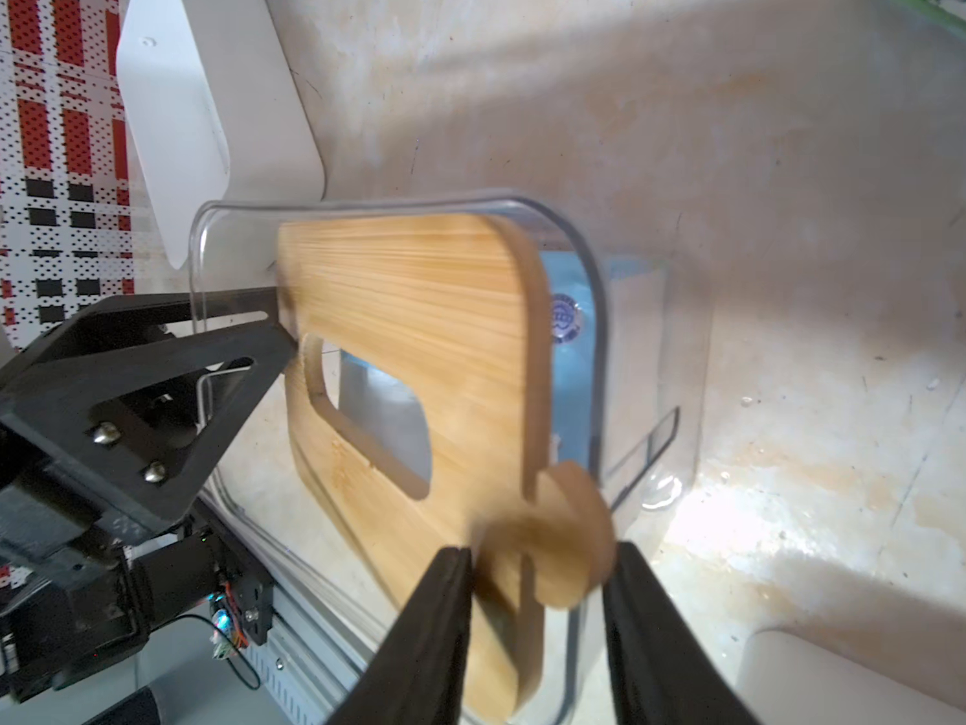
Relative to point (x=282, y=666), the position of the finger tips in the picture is higher.
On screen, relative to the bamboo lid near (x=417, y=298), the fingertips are lower.
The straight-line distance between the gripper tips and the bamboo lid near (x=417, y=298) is 6.5 centimeters.
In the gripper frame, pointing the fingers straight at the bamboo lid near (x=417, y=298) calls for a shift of 2.9 centimeters to the left and 4.7 centimeters up.
